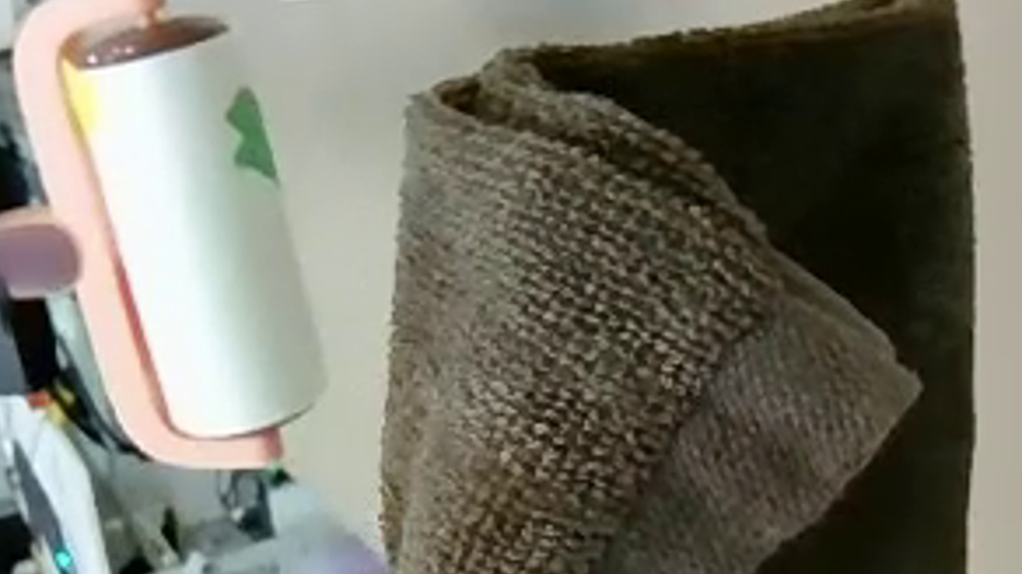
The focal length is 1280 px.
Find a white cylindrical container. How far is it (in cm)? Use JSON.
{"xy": [159, 92], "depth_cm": 31.2}
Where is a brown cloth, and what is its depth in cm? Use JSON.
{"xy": [680, 432], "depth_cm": 11.1}
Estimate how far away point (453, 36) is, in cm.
49.4
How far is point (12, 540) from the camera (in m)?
5.496
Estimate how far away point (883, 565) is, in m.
0.152
